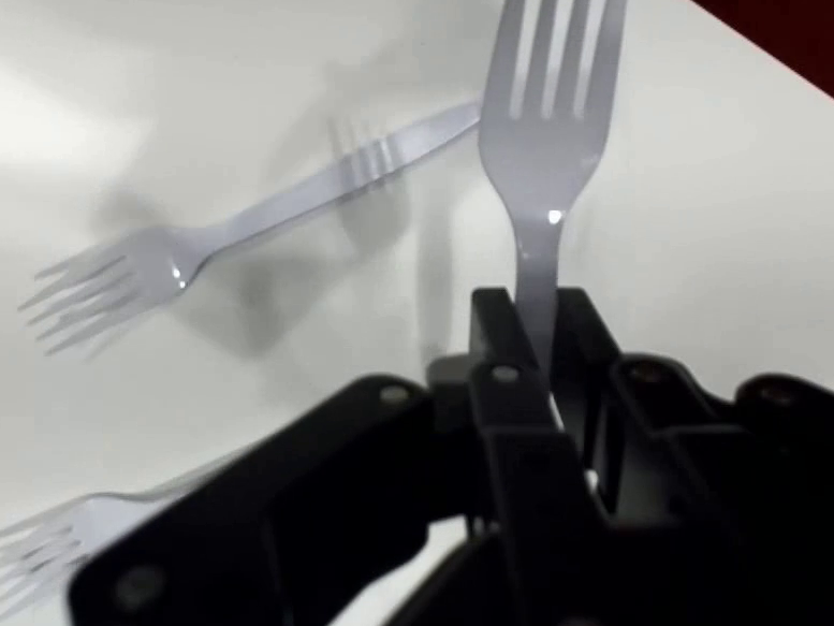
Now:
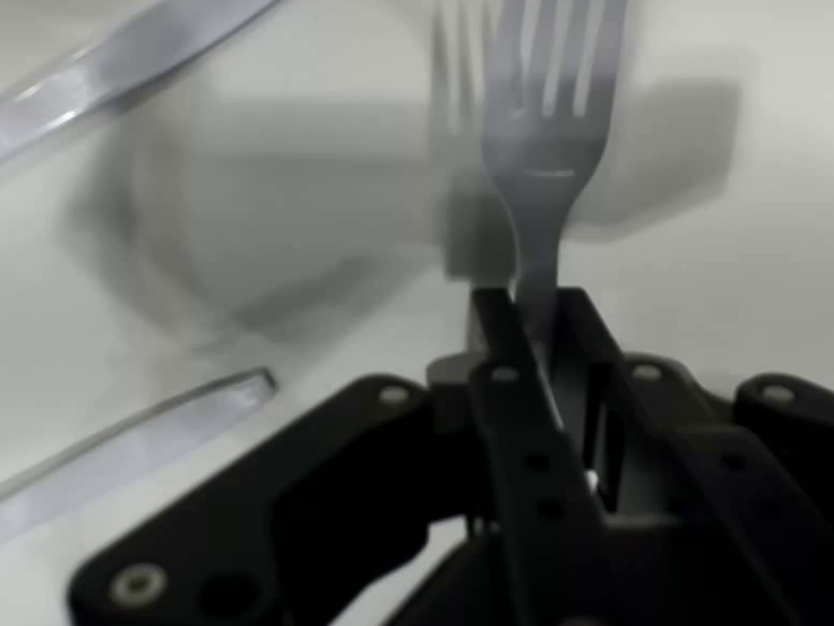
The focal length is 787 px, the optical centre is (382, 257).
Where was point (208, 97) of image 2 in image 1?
[403, 198]
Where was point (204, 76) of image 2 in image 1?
[402, 183]
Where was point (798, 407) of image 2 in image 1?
on the gripper
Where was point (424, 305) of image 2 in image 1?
hidden
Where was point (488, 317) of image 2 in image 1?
on the gripper
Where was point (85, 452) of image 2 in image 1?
hidden
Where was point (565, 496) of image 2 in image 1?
on the gripper
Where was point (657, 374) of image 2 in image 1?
on the gripper
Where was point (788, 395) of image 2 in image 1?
on the gripper
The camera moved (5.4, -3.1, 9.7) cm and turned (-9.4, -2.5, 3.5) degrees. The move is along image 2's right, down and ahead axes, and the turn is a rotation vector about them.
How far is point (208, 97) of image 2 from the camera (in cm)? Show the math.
In image 1: (403, 198)
Lens distortion: small
With the camera's turn undone = (403, 198) rotated by (9.4, 2.5, -3.5) degrees = (431, 63)
Shift in x = 431 − 208 = 223 px
Pixels from centre = 431 − 382 = 49 px
Depth = (focal length × move right − pixels from centre × move ahead) / shift = (787 × 5.4 − 49 × 9.7) / 223 = (4249.8 − 475.3) / 223 = 3774.5 / 223 = 16.9 cm
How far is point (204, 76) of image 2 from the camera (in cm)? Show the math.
In image 1: (402, 183)
Lens distortion: small
With the camera's turn undone = (402, 183) rotated by (9.4, 2.5, -3.5) degrees = (429, 47)
Shift in x = 429 − 204 = 225 px
Pixels from centre = 429 − 382 = 47 px
Depth = (focal length × move right − pixels from centre × move ahead) / shift = (787 × 5.4 − 47 × 9.7) / 225 = (4249.8 − 455.9) / 225 = 3793.9 / 225 = 16.9 cm
